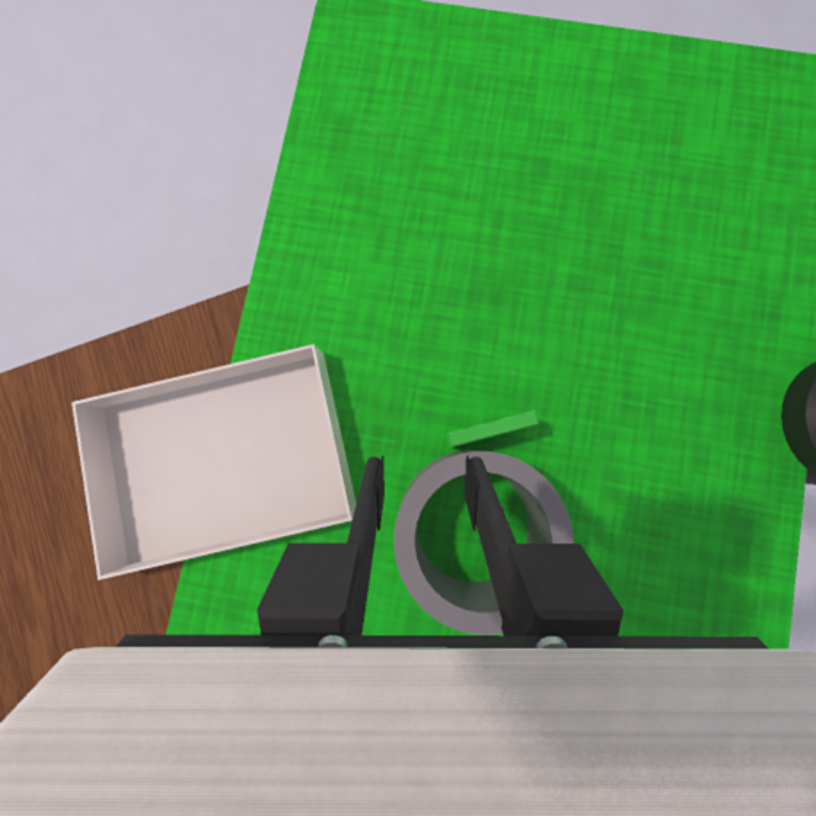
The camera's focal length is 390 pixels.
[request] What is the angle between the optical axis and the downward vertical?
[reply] 6°
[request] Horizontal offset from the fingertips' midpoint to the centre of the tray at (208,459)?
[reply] 137 millimetres
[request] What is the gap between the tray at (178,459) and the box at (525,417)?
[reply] 70 millimetres
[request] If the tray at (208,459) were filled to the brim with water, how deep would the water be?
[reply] 23 millimetres
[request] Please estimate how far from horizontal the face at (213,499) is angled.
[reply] 0°
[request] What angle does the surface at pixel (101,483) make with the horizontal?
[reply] 90°
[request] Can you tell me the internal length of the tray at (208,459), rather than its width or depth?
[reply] 159 millimetres
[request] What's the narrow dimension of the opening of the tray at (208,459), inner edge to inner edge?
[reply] 111 millimetres
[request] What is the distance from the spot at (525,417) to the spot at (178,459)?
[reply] 236 millimetres
